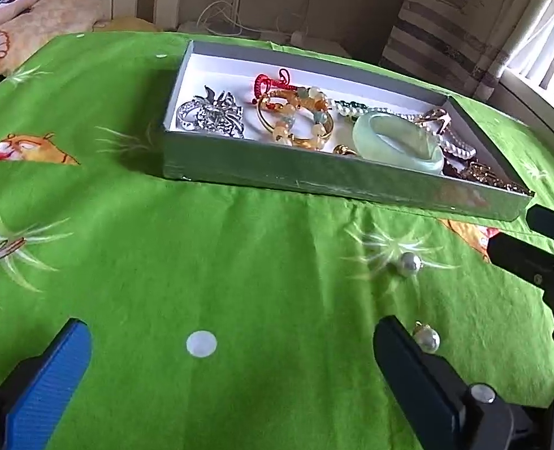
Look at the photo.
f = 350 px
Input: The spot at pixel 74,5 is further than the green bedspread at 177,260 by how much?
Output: That's about 526 millimetres.
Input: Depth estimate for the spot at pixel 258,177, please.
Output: I'd estimate 196 millimetres.
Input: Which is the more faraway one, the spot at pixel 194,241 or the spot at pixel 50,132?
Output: The spot at pixel 50,132, by depth.
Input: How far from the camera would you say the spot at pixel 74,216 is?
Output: Roughly 157 millimetres.
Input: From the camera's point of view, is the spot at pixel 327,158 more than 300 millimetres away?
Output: No.
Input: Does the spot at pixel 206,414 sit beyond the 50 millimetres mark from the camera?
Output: Yes.
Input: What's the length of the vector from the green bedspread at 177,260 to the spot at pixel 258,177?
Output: Straight line: 68 millimetres.
